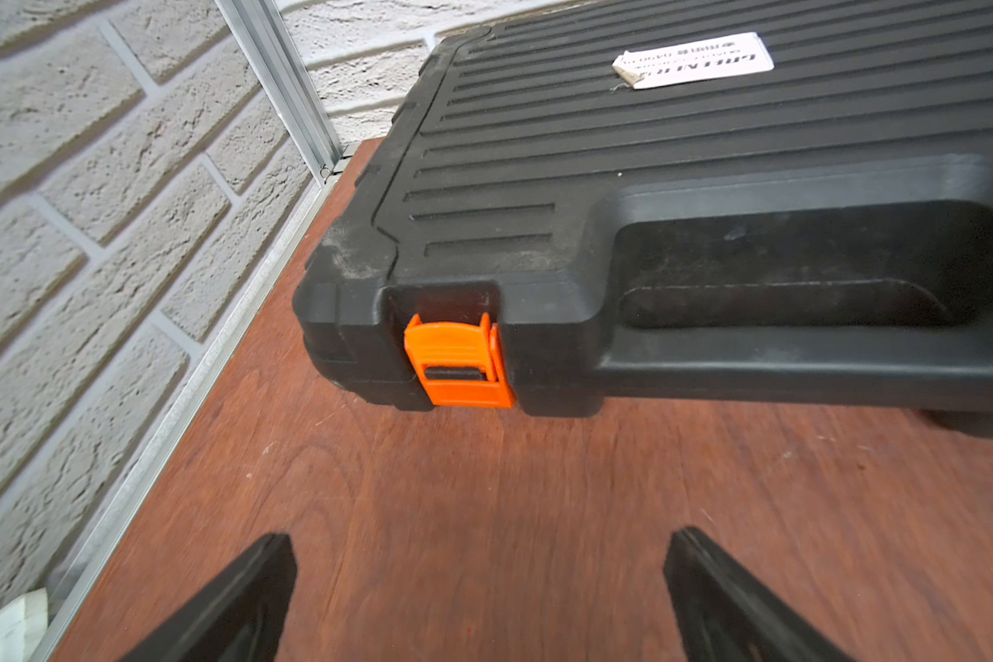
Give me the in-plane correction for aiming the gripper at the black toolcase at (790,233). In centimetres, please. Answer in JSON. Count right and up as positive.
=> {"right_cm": 10.3, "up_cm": 5.0}
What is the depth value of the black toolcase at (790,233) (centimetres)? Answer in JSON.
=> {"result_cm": 13.4}
